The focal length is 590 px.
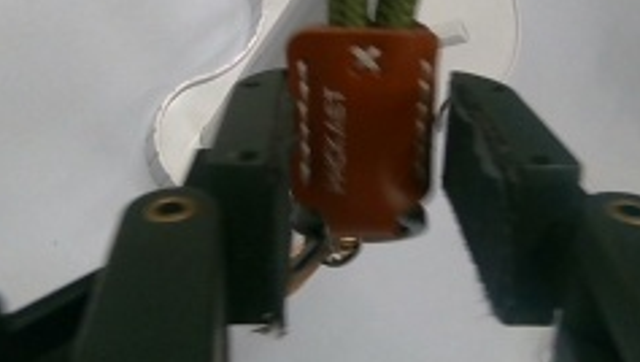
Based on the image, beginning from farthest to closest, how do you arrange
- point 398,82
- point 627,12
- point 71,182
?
1. point 627,12
2. point 71,182
3. point 398,82

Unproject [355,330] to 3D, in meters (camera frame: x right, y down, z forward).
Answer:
(0.015, 0.063, 0.253)

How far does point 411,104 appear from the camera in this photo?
0.096 metres

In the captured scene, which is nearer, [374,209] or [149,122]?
[374,209]

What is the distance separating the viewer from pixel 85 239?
218mm

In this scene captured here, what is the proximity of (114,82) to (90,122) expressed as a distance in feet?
0.067

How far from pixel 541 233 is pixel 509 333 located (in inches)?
9.06

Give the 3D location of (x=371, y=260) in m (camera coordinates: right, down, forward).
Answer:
(0.023, 0.035, 0.266)

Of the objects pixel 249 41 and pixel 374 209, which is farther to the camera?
pixel 249 41

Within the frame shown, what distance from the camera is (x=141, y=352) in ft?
0.174

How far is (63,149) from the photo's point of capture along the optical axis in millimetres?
223

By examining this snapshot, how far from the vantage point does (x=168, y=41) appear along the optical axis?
25.4 centimetres

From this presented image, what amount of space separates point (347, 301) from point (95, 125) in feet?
0.415

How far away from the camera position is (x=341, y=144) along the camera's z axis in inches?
3.78

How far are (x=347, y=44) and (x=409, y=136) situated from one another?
1.8 cm

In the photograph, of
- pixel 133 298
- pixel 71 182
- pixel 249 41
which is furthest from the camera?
pixel 249 41

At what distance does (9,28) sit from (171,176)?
0.088 meters

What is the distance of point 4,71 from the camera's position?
22.1 cm

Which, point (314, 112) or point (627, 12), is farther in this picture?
point (627, 12)

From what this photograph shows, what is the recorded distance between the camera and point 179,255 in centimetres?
6.5

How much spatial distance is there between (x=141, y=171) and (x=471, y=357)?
169 mm

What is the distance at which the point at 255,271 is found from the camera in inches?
3.08

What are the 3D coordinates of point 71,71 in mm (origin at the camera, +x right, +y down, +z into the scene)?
(-100, -44, 232)
